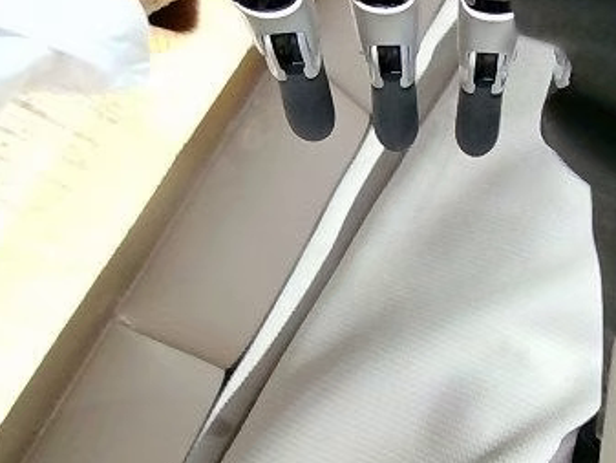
<question>Give the 3D distance separating the point at (86,350) and the point at (134,185). Reply in plain English.</question>
<answer>Between the point at (86,350) and the point at (134,185), the distance is 23.3 cm.</answer>
<question>Give the 3D distance separating the point at (152,409) and the point at (375,15). Reply in plain English.</question>
<answer>Between the point at (152,409) and the point at (375,15), the distance is 30.4 cm.</answer>
<question>Give the 3D distance separating the point at (297,43) and the point at (291,63). Reply in plain English.</question>
<answer>Between the point at (297,43) and the point at (291,63), the distance is 0.7 cm.</answer>
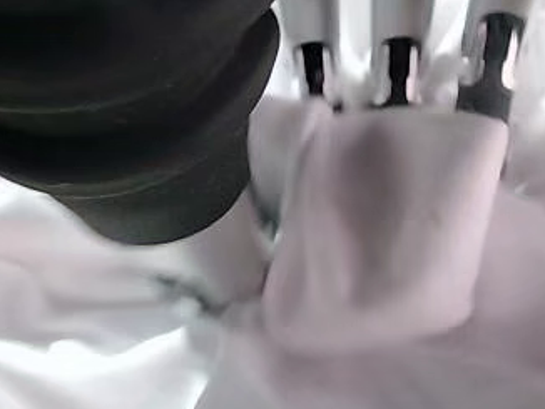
<question>Give the 3D distance separating the point at (45,399) and the point at (544,394). Reply in plain English.</question>
<answer>Between the point at (45,399) and the point at (544,394), the distance is 8.2 cm.</answer>
<question>Give the 3D distance separating the point at (59,231) and the point at (350,403). Reply in plain English.</question>
<answer>Between the point at (59,231) and the point at (350,403), the distance is 6.8 cm.</answer>
<question>Give the 3D distance separating the point at (512,304) and the point at (30,57). Reply in plain English.</question>
<answer>Between the point at (512,304) and the point at (30,57), the distance is 7.9 cm.</answer>
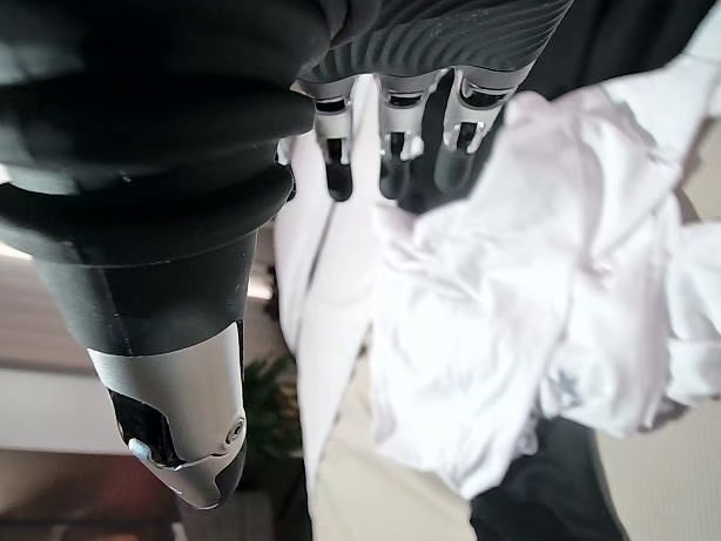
<question>Give the 3D distance separating the point at (150,319) and the point at (389,461). Reply in plain English.</question>
<answer>Between the point at (150,319) and the point at (389,461), the distance is 48.5 cm.</answer>
<question>Give the 3D distance separating the point at (480,322) and the point at (518,511). Reply in plain English.</question>
<answer>Between the point at (480,322) and the point at (518,511), the distance is 15.6 cm.</answer>
<question>Give the 3D distance separating the point at (298,318) and the point at (226,340). Reply in plain English.</question>
<answer>Between the point at (298,318) and the point at (226,340), the distance is 91.9 cm.</answer>
